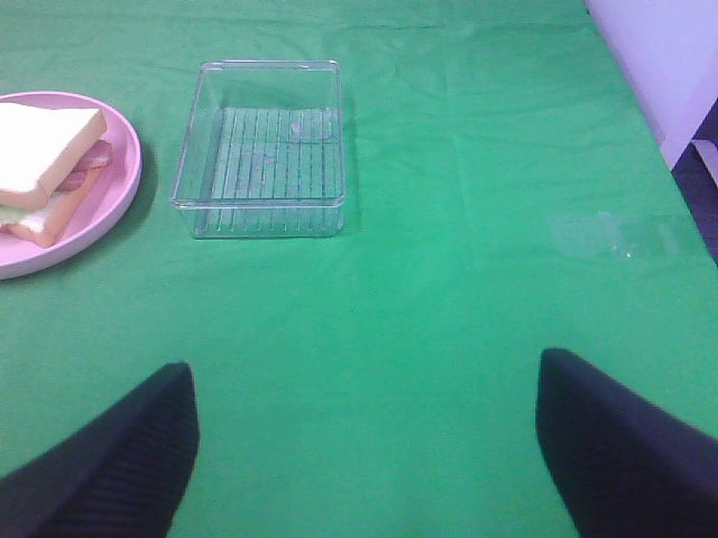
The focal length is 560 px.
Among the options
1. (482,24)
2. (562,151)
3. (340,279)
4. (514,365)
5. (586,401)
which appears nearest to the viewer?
(586,401)

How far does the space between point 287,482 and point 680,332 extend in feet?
0.970

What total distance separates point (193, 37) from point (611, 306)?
51.9cm

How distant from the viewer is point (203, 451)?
0.345 meters

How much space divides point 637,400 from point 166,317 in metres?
0.361

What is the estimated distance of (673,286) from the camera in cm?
43.7

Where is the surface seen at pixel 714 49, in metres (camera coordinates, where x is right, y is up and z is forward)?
(0.315, 0.177, 0.503)

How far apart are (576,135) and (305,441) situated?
0.393m

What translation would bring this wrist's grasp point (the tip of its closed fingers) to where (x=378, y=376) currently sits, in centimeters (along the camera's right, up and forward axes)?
(1.2, -5.5, 26.0)

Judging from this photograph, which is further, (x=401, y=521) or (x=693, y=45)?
(x=693, y=45)

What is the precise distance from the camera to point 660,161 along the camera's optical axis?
20.88 inches

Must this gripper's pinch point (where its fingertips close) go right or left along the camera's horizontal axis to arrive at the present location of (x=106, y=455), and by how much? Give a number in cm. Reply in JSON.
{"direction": "left", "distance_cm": 3.7}

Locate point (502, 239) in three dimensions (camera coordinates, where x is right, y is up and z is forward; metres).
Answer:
(0.117, 0.008, 0.463)

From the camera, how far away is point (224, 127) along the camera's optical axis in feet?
1.768

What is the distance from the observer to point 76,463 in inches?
3.10

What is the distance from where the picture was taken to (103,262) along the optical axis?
0.433 m

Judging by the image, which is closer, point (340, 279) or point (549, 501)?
point (549, 501)

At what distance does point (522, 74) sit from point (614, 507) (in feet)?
1.929

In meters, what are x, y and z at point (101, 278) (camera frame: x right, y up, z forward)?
(-0.194, -0.023, 0.424)

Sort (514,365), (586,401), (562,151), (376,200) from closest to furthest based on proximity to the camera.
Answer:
(586,401) < (514,365) < (376,200) < (562,151)

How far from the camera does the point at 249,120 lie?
1.791 ft

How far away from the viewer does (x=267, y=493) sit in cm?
33.0

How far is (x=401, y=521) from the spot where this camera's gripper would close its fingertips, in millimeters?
238

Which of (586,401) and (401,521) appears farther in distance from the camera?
(401,521)

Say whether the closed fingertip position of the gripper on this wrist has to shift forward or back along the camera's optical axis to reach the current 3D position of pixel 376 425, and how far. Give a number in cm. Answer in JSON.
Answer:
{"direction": "forward", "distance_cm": 23.8}

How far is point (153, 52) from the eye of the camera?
0.618 meters

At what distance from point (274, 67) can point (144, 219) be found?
200 millimetres
